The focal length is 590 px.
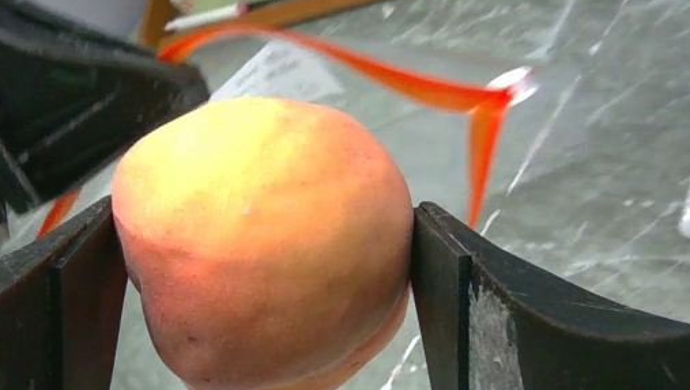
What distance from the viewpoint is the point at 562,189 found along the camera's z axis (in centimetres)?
41.1

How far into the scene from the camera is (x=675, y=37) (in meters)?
0.41

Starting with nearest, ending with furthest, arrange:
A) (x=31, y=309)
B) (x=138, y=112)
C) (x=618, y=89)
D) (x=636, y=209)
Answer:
1. (x=31, y=309)
2. (x=138, y=112)
3. (x=636, y=209)
4. (x=618, y=89)

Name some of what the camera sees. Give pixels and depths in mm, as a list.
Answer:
- peach ball (259,241): 112 mm

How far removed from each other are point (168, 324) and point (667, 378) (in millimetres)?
91

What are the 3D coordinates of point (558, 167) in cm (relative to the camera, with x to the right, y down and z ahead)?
(14.5, -2.0, 41.7)

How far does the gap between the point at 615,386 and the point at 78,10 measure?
2.360 feet

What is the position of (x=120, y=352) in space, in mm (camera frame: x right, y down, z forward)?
(-206, 144, 538)

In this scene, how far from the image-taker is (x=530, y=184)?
0.42 meters

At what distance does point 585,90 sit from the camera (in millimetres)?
425

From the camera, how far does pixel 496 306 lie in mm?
88

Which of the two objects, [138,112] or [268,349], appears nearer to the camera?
[268,349]

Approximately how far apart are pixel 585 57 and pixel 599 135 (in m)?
0.06

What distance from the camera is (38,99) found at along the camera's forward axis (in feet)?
0.64

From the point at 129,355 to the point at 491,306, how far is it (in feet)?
1.67

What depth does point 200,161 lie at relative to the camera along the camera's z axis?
0.12 metres

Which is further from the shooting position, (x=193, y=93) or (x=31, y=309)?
(x=193, y=93)

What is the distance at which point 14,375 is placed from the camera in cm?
8.3
